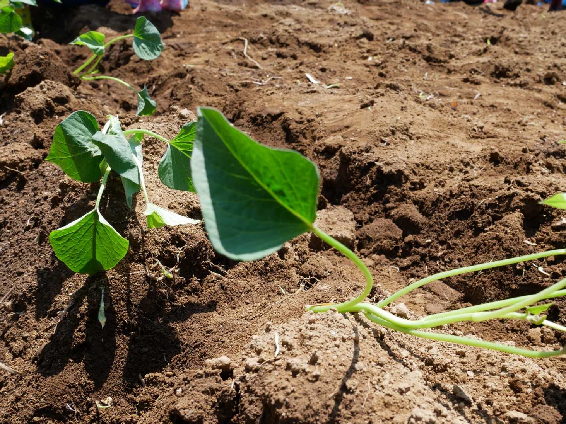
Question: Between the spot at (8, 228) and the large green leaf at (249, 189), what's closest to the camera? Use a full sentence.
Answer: Of the spot at (8, 228) and the large green leaf at (249, 189), the one in front from the camera's view is the large green leaf at (249, 189).

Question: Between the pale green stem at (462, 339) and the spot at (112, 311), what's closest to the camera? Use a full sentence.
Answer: Of the pale green stem at (462, 339) and the spot at (112, 311), the one in front from the camera's view is the pale green stem at (462, 339).

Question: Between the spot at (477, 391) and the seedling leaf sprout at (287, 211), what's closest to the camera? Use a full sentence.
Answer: Of the spot at (477, 391) and the seedling leaf sprout at (287, 211), the one in front from the camera's view is the seedling leaf sprout at (287, 211).

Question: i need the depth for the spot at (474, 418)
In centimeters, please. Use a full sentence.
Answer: Looking through the camera, the spot at (474, 418) is about 50.1 cm away.

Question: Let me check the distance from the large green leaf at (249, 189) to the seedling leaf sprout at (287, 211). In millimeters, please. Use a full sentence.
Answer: From the large green leaf at (249, 189) to the seedling leaf sprout at (287, 211) it is 26 mm.

